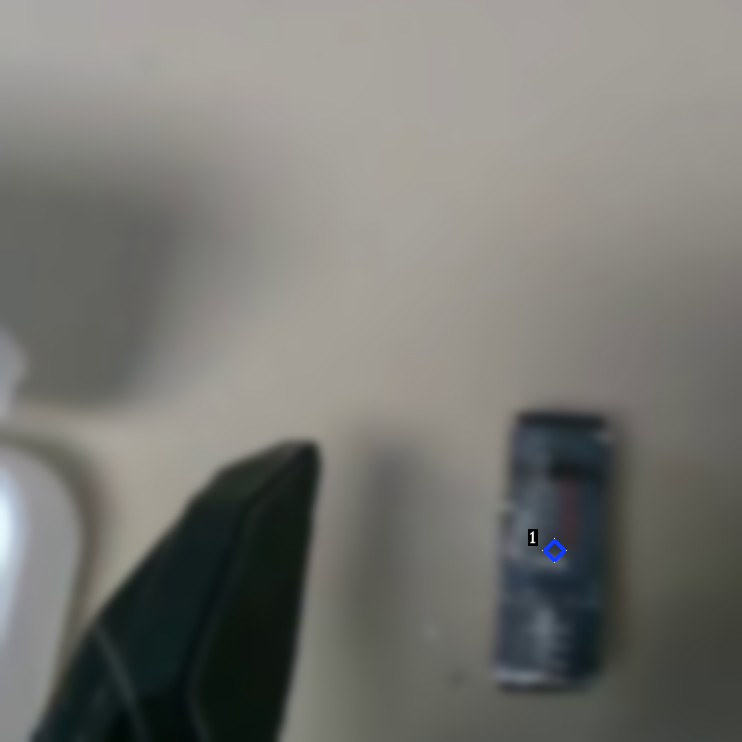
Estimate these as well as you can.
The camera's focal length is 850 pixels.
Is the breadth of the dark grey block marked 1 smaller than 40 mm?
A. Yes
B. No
A

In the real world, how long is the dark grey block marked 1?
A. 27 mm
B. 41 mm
B

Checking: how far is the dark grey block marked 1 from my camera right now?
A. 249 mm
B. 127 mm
B

